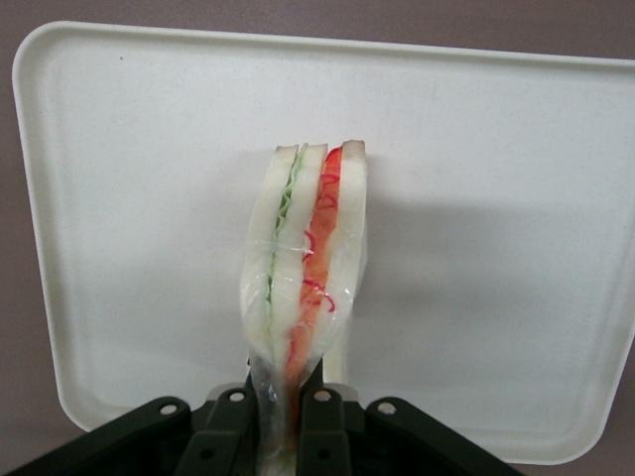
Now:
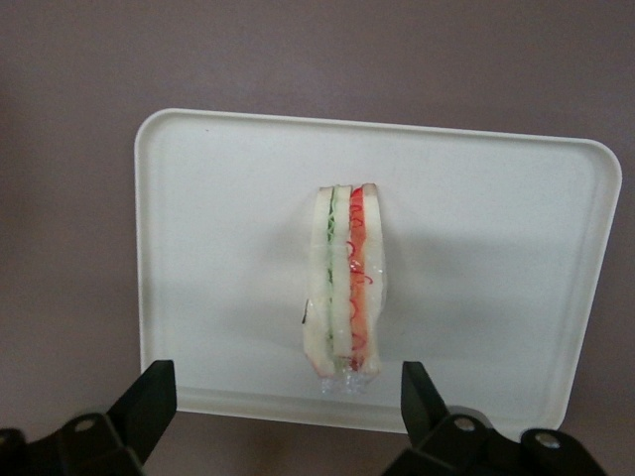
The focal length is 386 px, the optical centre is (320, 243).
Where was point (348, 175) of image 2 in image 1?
[324, 121]
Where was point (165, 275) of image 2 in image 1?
[79, 264]
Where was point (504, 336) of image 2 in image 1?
[530, 333]
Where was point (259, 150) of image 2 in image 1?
[197, 86]
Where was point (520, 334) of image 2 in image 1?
[550, 330]
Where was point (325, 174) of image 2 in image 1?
[292, 119]
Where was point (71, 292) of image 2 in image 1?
out of view
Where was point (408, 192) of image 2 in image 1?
[406, 144]
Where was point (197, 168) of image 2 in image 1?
[112, 113]
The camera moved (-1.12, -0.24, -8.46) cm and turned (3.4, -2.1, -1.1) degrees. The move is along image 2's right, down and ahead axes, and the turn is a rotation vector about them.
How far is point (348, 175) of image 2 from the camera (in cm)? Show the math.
In image 1: (324, 121)
Lens distortion: small
Corrected for the turn = (324, 121) rotated by (-3.4, 2.1, 1.1) degrees = (340, 146)
Shift in y = 146 − 175 = -29 px
Pixels from centre = 146 − 243 = -97 px
Depth = (focal length × move down − pixels from centre × move ahead) / shift = (386 × (-0.24) − (-97) × (-8.46)) / (-29) = (-92.64 − 820.62) / (-29) = -913.26 / (-29) = 31.5 cm
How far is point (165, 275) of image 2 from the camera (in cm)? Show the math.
In image 1: (79, 264)
Lens distortion: small
Corrected for the turn = (79, 264) rotated by (-3.4, 2.1, 1.1) degrees = (97, 282)
Shift in x = 97 − 165 = -68 px
Pixels from centre = 97 − 320 = -223 px
Depth = (focal length × move right − pixels from centre × move ahead) / shift = (386 × (-1.12) − (-223) × (-8.46)) / (-68) = (-432.32 − 1886.58) / (-68) = -2318.9 / (-68) = 34.1 cm
